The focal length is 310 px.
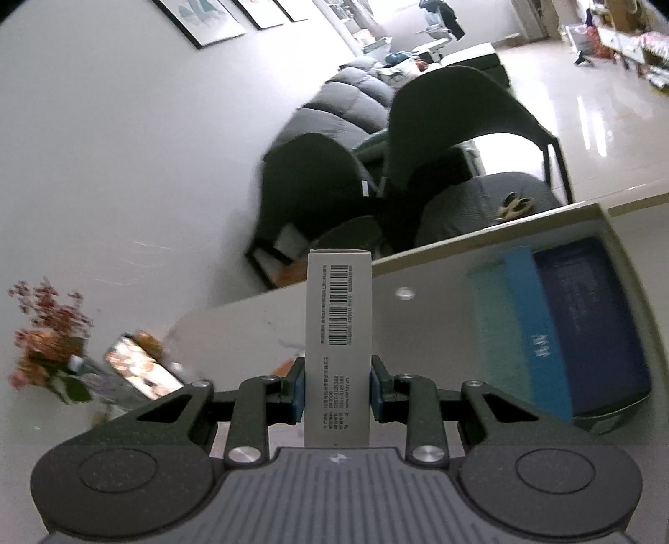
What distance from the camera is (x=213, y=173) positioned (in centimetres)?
102.6

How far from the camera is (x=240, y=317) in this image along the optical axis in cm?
60.7

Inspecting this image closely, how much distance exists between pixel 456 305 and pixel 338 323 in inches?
7.40

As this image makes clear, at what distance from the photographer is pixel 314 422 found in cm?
11.8

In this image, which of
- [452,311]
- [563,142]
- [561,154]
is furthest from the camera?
[563,142]

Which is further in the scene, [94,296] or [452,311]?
[94,296]

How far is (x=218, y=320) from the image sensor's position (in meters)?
0.65

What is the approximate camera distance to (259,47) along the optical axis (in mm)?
1377

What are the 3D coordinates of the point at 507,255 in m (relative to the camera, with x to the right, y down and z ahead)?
(0.134, -0.026, 0.219)

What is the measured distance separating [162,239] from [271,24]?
1779 mm

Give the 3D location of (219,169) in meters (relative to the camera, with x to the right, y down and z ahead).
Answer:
(-0.443, -0.448, 1.057)

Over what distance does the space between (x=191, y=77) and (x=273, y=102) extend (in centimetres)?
52.3

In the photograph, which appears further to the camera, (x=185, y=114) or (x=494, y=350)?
(x=185, y=114)

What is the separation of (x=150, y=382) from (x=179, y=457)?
0.48 metres

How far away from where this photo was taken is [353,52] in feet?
8.82

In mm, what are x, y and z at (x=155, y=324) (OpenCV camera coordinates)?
(-507, 100, 761)

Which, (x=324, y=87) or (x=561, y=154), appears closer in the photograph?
(x=561, y=154)

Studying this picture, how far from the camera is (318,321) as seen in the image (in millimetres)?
125

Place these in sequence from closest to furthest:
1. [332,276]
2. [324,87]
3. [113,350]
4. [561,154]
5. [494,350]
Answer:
[332,276], [494,350], [113,350], [561,154], [324,87]

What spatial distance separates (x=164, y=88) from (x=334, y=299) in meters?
1.23

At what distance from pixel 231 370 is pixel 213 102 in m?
1.12

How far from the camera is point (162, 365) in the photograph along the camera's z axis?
1.416 ft

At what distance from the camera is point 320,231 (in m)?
1.29
